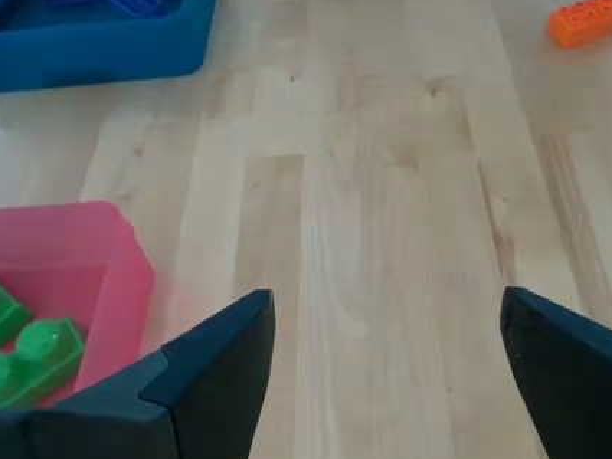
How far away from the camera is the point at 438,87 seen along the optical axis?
1.350 ft

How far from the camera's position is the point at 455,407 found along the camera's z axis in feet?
0.89

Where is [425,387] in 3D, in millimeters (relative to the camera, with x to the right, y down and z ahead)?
(74, 98, 281)

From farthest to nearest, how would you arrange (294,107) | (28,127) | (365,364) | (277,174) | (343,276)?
(28,127), (294,107), (277,174), (343,276), (365,364)

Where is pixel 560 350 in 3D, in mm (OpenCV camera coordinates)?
(44, 21, 77)

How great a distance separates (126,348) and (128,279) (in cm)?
4.4

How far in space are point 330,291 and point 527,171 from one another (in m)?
0.18

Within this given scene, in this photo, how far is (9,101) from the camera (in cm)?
49.1

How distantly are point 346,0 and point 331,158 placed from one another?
8.51 inches

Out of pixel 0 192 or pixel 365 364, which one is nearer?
pixel 365 364

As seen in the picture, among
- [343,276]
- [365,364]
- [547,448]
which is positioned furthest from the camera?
[343,276]

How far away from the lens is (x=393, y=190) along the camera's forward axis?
1.185 feet

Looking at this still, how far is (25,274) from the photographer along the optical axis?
376 mm

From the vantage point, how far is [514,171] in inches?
13.86

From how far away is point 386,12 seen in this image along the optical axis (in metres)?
0.48

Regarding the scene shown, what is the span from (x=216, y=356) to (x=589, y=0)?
0.49 metres

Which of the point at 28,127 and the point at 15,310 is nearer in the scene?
the point at 15,310

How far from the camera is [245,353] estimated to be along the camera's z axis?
8.7 centimetres

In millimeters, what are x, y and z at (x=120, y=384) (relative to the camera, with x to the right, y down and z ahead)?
(-26, 22, 67)

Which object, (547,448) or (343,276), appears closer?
(547,448)

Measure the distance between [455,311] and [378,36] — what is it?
0.29 m

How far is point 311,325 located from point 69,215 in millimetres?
177

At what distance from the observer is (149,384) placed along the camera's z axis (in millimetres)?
66
